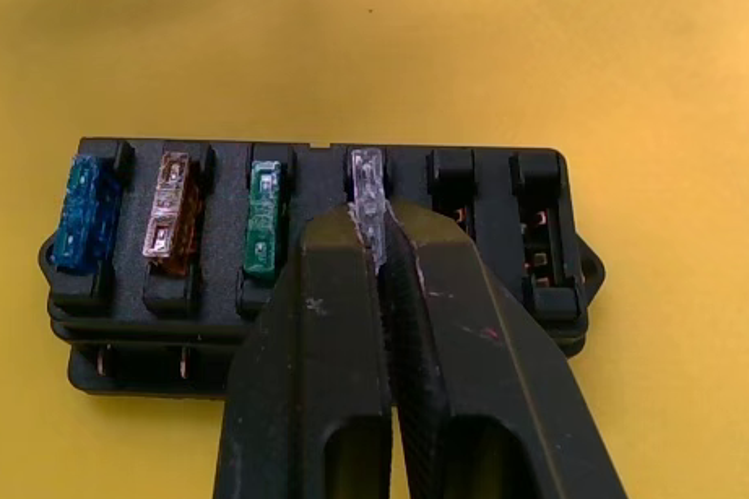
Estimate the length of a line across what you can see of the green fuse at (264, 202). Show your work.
Actual size ~ 2.1 cm
Edge pixels: (259, 278), (267, 162)
Apparent size = sqrt((267 - 259)**2 + (278 - 162)**2) = 116 px
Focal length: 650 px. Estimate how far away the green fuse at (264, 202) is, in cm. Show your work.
Depth = focal length * actual size / apparent size = 650 * 2.1 / 116 = 11.8 cm
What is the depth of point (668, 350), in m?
0.129
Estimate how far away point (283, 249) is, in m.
0.115
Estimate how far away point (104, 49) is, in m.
0.161
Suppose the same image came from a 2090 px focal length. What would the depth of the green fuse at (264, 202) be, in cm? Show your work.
Depth = focal length * actual size / apparent size = 2090 * 2.1 / 116 = 37.8 cm
